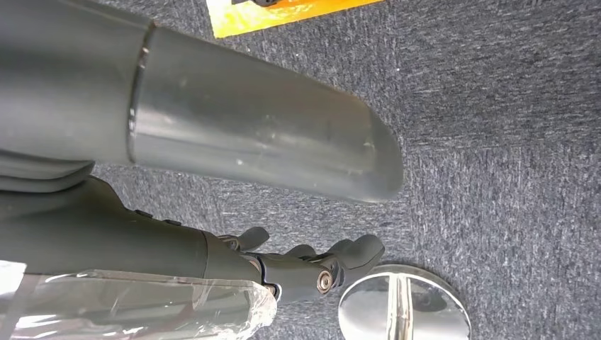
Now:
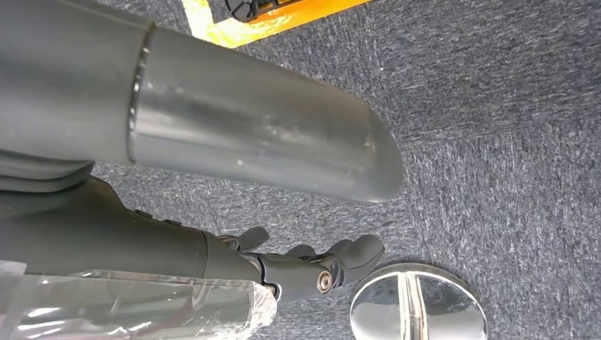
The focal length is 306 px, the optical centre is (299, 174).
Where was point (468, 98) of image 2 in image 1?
[482, 108]
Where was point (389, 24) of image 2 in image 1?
[411, 24]
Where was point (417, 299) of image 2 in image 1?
[406, 301]
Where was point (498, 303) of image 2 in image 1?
[485, 313]
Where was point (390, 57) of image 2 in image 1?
[408, 58]
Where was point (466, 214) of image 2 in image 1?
[465, 224]
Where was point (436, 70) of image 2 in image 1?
[454, 77]
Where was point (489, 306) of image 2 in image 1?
[475, 314]
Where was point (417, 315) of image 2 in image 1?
[403, 316]
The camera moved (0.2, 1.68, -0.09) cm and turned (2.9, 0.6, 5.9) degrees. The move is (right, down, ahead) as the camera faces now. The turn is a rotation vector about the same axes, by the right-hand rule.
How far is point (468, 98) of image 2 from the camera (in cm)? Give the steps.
Match in image 1: (482, 108)
Lens distortion: small
Without the rotation = (482, 108) rotated by (-2.9, -0.6, -5.9) degrees = (469, 106)
Shift in y = 106 - 98 = 8 px, too small to triangulate
Estimated depth ~ 56.7 cm
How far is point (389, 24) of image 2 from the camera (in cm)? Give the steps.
Match in image 1: (411, 24)
Lens distortion: small
Without the rotation = (411, 24) rotated by (-2.9, -0.6, -5.9) degrees = (390, 33)
Shift in y = 33 - 24 = 9 px, too small to triangulate
Estimated depth ~ 56.4 cm
